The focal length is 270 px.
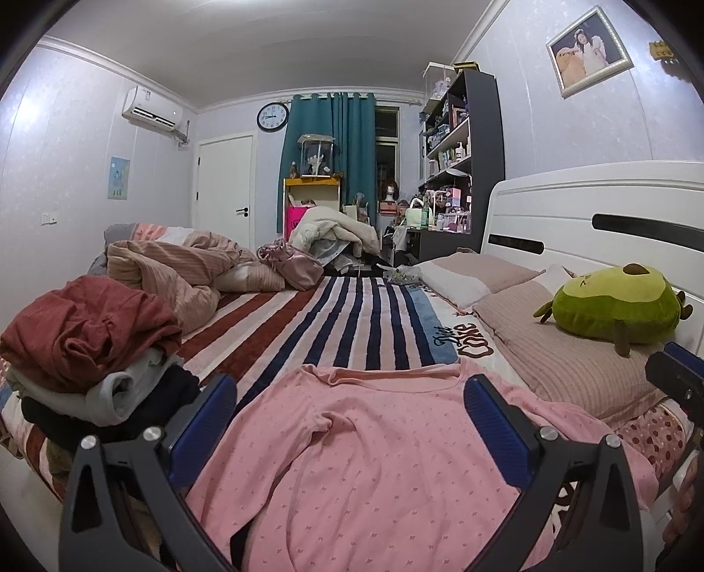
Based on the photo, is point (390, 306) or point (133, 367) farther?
point (390, 306)

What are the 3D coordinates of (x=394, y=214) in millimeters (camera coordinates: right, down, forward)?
(521, -987, 3084)

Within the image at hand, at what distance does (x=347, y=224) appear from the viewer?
198.9 centimetres

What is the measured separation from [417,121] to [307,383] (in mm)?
3407

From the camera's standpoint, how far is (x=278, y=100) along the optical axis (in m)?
2.718

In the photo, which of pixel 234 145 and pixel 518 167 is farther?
pixel 234 145

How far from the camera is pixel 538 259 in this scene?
964 millimetres

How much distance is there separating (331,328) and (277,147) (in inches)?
117.77

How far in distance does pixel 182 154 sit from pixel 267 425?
12.220ft

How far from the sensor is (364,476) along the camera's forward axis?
28.0 cm

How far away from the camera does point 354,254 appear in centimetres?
210.5

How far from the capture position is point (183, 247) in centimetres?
73.2

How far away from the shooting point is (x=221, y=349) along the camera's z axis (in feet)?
2.010

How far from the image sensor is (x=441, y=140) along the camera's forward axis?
2006mm

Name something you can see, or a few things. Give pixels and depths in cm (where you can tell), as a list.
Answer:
- rumpled duvet [176, 272]: 69.8 cm
- beige pillow [571, 356]: 40.0 cm
- green avocado plush [616, 305]
- striped blanket [343, 325]: 82.6 cm
- white headboard [593, 220]

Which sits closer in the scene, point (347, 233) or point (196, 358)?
point (196, 358)

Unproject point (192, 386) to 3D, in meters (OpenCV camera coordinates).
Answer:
(-0.226, 0.129, 0.323)

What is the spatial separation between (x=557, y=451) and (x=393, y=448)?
12.03 inches
